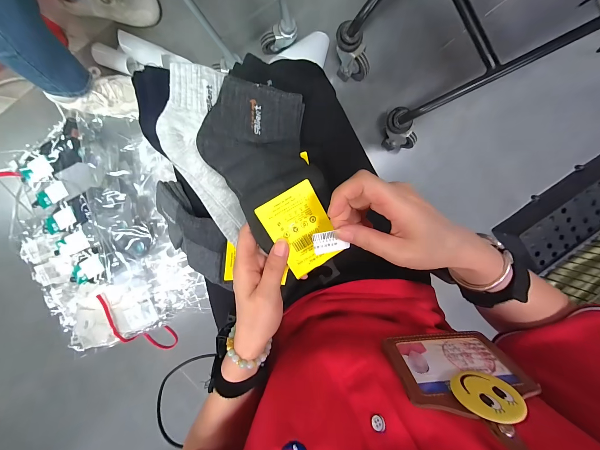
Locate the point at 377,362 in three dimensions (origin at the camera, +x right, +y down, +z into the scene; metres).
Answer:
(0.068, 0.120, 0.223)

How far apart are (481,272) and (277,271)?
182 millimetres

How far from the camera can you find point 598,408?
0.178 metres

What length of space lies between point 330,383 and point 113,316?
0.737 metres

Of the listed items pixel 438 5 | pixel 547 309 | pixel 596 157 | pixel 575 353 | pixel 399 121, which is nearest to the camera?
pixel 575 353

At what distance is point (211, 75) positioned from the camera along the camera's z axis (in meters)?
0.270

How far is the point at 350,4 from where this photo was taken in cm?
68.4

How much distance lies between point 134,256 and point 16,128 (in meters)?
0.539

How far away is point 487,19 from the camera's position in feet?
2.455

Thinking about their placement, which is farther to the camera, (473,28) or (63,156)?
(63,156)

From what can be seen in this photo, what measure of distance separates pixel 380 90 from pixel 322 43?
0.221m

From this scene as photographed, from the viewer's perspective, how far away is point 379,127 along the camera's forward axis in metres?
0.783

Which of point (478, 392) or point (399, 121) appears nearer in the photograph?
point (478, 392)

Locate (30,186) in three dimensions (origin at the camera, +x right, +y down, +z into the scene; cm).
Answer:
(-73.8, -10.6, 70.1)

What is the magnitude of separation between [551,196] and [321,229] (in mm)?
935

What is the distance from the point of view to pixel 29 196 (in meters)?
0.701

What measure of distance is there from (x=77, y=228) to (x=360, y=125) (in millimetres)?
848

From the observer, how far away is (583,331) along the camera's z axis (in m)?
0.227

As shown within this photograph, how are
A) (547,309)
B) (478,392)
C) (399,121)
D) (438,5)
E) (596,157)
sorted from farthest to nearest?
(596,157)
(438,5)
(399,121)
(547,309)
(478,392)

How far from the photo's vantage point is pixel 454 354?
0.726ft

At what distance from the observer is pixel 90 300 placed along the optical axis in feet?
2.355

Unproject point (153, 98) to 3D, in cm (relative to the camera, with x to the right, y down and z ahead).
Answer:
(-15.9, -13.8, 27.8)

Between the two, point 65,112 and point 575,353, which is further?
point 65,112
